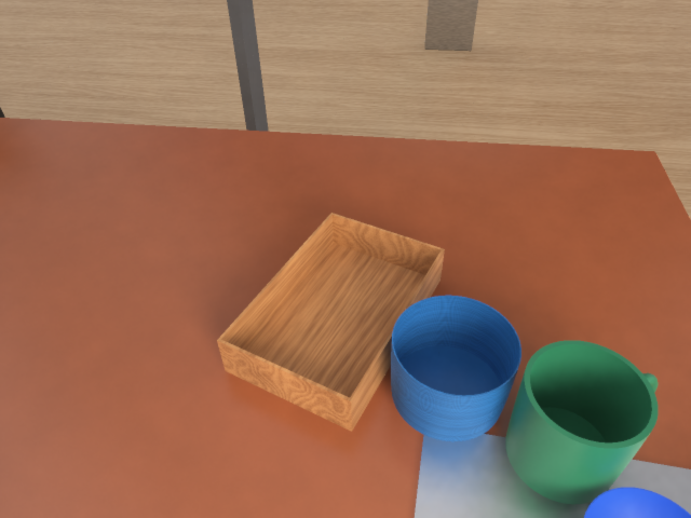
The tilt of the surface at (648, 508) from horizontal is 60°.
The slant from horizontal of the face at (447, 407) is 89°.
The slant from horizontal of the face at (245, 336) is 90°.
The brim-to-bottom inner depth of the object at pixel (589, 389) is 9 cm.
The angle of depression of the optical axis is 43°.
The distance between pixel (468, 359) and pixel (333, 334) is 15 cm.
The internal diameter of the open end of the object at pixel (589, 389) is 9 cm.
